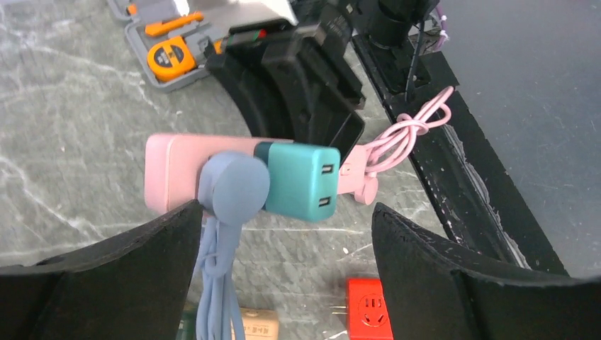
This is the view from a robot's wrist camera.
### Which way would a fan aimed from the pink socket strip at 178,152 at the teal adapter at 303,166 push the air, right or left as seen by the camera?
right

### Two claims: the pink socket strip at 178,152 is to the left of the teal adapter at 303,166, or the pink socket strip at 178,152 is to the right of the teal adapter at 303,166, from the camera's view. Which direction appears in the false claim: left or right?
right

